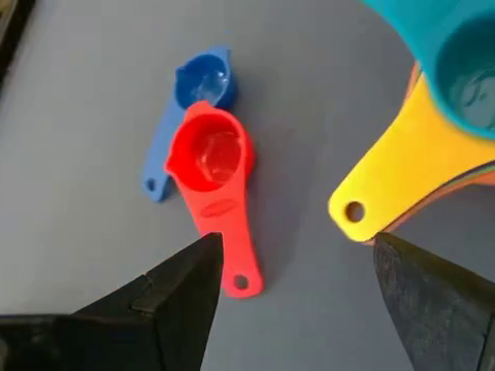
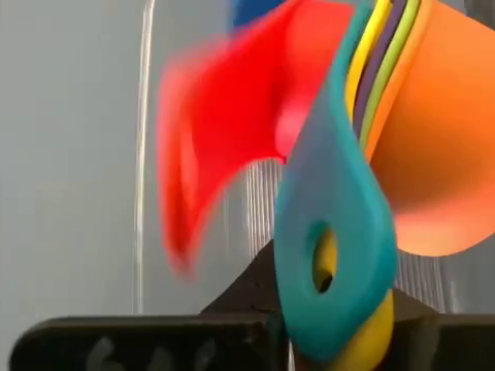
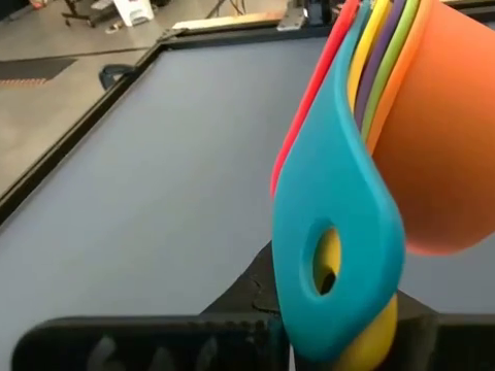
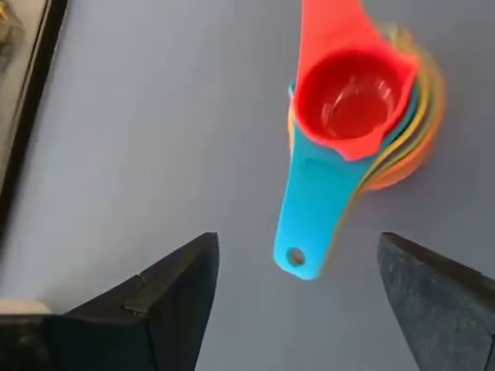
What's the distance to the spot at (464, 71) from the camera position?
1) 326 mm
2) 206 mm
2) 206 mm
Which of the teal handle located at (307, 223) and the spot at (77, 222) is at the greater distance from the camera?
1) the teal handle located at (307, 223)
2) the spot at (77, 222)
2) the spot at (77, 222)
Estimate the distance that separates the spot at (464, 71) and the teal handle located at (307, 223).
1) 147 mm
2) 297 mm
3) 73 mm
1) 147 mm
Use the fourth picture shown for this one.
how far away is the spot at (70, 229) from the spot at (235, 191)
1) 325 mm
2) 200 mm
2) 200 mm
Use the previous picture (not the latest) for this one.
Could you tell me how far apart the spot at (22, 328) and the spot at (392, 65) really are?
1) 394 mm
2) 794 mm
1) 394 mm
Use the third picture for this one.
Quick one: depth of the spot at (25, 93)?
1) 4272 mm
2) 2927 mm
2) 2927 mm
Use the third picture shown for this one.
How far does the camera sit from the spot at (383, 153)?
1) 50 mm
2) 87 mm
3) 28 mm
2) 87 mm
